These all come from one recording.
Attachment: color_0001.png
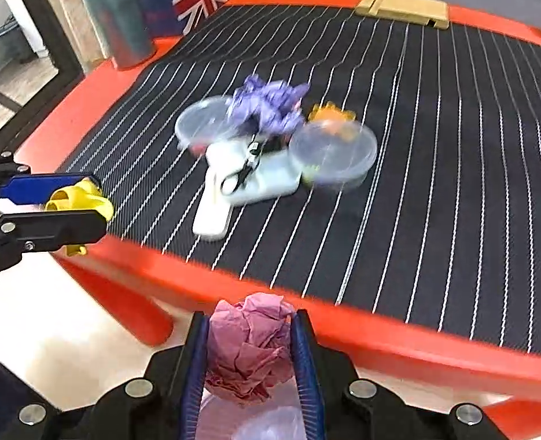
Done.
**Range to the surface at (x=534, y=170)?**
roughly 22.8 centimeters

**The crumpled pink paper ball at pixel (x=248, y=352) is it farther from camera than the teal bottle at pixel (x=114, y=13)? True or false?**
false

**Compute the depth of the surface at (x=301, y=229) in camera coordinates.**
roughly 22.9 centimeters

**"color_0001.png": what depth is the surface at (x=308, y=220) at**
roughly 23.3 centimeters

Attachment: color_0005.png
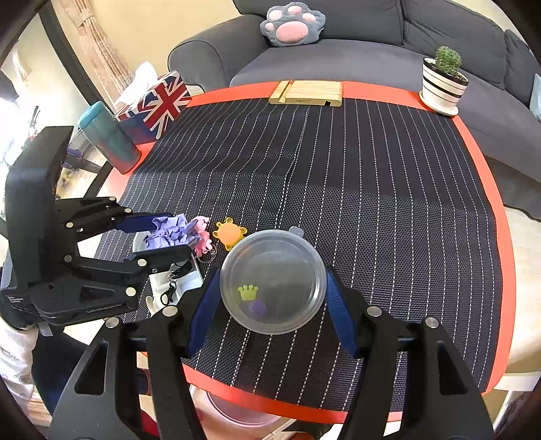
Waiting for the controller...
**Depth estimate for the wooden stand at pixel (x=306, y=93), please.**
roughly 31.1 centimeters

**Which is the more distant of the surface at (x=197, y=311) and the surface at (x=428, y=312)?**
the surface at (x=428, y=312)

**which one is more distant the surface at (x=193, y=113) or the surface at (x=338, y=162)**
the surface at (x=193, y=113)

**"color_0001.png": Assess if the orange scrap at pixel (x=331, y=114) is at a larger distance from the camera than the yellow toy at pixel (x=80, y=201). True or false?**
true

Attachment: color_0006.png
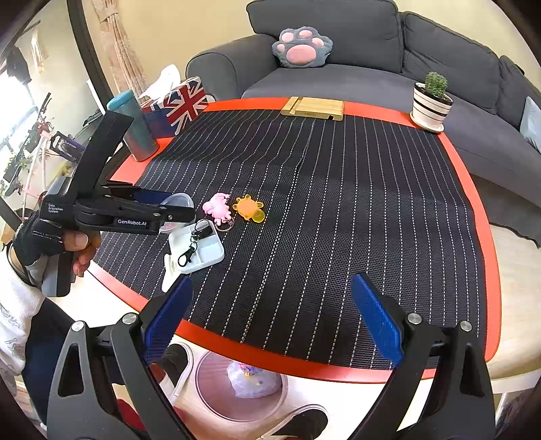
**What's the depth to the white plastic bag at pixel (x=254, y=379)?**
roughly 47.1 centimeters

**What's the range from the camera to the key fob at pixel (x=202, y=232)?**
roughly 22.1 centimeters

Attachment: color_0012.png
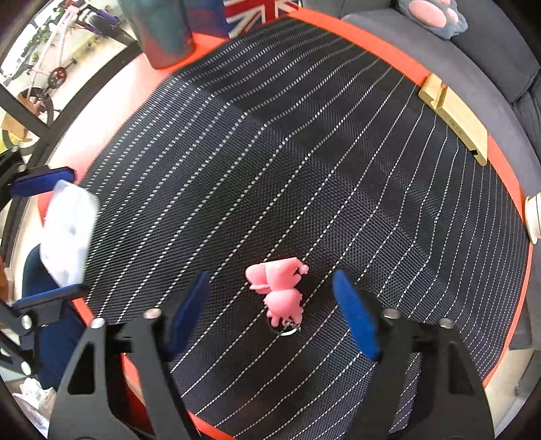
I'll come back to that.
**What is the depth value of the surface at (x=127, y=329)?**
roughly 6.1 centimeters

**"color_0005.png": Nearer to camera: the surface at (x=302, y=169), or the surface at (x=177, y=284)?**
the surface at (x=177, y=284)

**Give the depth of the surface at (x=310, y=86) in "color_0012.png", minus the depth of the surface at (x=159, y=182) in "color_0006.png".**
-15.7 centimeters

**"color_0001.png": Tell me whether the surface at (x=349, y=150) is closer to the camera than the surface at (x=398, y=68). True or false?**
true

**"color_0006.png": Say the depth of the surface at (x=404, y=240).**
roughly 20.3 centimeters

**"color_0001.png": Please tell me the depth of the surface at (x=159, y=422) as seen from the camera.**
roughly 6.7 centimeters

